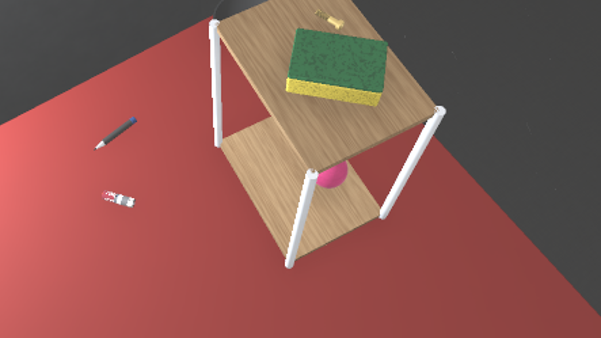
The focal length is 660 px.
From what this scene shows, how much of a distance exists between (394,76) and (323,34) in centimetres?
9.4

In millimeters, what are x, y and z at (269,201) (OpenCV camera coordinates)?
(-48, 49, 1007)

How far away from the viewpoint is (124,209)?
0.99m

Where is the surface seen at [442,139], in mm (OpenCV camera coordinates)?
(412, -91, 1998)

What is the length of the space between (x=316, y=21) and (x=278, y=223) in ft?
1.11

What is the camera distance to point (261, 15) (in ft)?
2.55

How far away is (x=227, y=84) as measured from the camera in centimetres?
110.0

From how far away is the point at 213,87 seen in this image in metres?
0.89

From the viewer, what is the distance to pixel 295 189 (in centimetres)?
102.0

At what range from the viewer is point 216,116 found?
0.96m

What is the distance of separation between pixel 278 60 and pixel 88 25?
3.017ft

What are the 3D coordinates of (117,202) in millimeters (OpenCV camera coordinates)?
(-278, 53, 982)

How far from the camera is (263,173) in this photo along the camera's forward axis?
1026 millimetres

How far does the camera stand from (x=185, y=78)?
3.602 feet

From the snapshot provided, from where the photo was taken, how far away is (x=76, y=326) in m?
0.91
